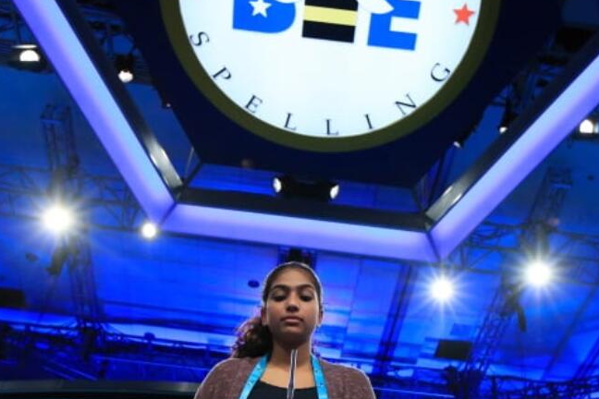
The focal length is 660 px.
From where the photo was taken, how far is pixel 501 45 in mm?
1460

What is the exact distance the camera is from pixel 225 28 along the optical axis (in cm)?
149

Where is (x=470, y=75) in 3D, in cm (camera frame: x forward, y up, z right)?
(148, 28, 39)

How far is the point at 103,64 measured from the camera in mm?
1505

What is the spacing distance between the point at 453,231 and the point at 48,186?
7.89 meters

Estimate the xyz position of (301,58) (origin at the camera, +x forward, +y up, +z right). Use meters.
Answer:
(1.51, 0.32, 0.01)

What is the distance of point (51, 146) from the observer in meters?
8.22

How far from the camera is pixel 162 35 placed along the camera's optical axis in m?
1.49

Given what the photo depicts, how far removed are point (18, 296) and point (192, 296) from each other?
289 cm

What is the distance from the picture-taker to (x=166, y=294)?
10.8m

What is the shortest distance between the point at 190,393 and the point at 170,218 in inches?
134

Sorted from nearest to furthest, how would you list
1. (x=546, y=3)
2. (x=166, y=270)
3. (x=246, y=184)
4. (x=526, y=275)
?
1. (x=546, y=3)
2. (x=246, y=184)
3. (x=526, y=275)
4. (x=166, y=270)

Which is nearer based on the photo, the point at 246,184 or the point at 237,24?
the point at 237,24

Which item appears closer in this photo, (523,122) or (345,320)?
(523,122)

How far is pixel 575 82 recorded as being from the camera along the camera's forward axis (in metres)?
1.43

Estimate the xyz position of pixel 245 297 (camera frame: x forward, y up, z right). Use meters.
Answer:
(10.64, -1.58, -0.85)

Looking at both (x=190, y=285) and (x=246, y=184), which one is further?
(x=190, y=285)

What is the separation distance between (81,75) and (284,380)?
797 millimetres

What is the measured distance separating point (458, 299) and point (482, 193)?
28.8ft

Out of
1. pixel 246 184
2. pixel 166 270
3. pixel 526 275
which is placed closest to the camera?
pixel 246 184

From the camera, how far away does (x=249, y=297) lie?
10634 mm

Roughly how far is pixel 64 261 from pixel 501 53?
8867mm

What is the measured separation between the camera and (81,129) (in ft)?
27.5
